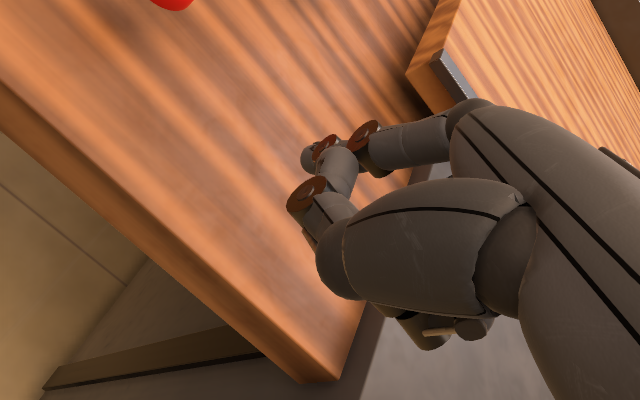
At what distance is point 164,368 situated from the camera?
2.063ft

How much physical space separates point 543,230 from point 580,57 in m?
1.165

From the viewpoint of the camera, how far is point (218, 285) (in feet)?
1.183

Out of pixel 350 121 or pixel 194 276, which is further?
pixel 350 121

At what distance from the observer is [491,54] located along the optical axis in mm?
660

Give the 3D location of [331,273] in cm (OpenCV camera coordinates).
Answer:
(0.2, 1.6, 10.5)

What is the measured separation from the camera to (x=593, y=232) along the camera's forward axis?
0.067m

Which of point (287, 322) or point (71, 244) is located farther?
point (71, 244)

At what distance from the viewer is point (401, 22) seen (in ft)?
2.241

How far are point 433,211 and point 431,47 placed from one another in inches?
21.26

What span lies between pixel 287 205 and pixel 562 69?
937 mm

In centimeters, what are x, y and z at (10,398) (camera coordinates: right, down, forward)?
(-57.9, 37.1, 91.7)

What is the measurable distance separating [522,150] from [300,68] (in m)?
0.423

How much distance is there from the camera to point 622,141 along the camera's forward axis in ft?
3.598

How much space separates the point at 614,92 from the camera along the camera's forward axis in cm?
121.7

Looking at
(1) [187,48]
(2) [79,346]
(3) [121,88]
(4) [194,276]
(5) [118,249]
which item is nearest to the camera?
(3) [121,88]

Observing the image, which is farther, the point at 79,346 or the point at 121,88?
the point at 79,346

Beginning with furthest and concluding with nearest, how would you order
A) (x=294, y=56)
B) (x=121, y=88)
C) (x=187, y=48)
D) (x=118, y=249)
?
(x=118, y=249), (x=294, y=56), (x=187, y=48), (x=121, y=88)

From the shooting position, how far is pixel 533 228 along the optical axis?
0.076 meters

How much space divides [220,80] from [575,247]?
1.234 feet

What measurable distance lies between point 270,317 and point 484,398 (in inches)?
9.92

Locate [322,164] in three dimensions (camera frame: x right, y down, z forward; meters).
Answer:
(0.001, -0.010, 0.142)

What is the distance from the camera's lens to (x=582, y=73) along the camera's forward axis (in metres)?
1.025
